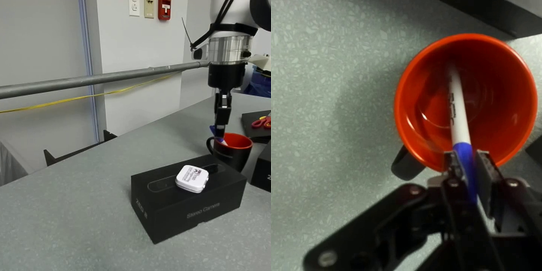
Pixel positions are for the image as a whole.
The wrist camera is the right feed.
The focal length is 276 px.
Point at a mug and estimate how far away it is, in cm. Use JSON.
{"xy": [505, 101], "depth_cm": 19.9}
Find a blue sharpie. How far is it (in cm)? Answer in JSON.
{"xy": [459, 112], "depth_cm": 18.7}
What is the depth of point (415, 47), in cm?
24.5
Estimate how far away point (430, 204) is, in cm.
11.9
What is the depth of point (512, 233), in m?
0.105
